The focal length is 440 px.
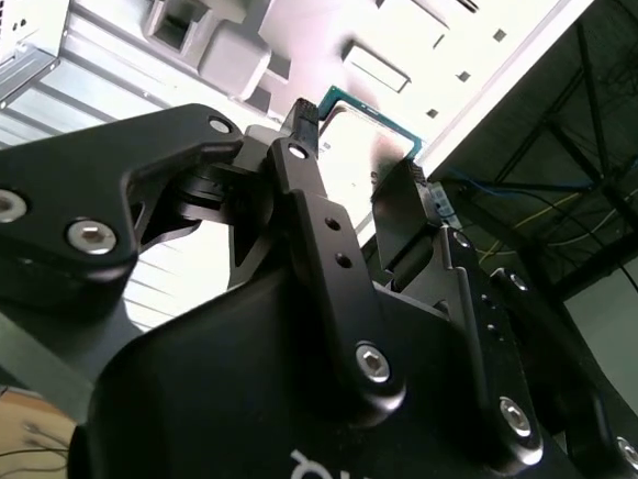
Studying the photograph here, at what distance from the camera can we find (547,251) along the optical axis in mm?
1625

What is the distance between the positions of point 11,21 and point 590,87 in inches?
46.06

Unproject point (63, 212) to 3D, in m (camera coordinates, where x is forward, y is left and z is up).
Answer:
(0.066, 0.039, 0.004)

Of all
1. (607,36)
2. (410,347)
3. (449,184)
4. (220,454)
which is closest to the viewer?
(220,454)

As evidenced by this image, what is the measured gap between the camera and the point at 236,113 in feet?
1.265

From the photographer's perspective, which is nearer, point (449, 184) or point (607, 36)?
point (607, 36)

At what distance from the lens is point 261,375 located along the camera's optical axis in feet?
0.215

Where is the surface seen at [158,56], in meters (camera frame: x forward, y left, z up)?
(0.351, 0.131, 0.149)

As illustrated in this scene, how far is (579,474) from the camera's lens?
0.083 m

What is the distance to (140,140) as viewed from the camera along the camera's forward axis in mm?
89

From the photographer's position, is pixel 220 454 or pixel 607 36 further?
pixel 607 36

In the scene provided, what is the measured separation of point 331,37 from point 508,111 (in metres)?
1.092

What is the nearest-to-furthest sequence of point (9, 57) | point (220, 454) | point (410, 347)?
point (220, 454) < point (410, 347) < point (9, 57)

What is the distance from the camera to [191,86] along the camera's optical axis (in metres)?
0.369

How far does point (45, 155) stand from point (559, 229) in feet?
5.728

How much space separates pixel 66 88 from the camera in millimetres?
367

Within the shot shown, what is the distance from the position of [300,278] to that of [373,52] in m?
0.306

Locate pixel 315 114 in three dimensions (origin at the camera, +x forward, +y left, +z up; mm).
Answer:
(142, 1, 41)

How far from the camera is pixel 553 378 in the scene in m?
0.105

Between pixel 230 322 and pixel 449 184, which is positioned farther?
pixel 449 184

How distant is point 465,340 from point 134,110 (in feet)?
1.234

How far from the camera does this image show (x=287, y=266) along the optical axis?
8.7 cm

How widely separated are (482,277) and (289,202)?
0.052 m
